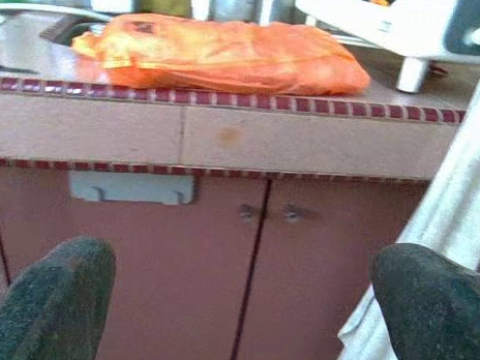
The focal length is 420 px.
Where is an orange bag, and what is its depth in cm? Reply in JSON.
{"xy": [215, 55], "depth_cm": 39.4}
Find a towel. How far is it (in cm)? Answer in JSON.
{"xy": [455, 212], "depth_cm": 44.1}
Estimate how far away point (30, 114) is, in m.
0.39
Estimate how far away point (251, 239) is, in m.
0.57
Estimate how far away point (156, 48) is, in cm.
38.8
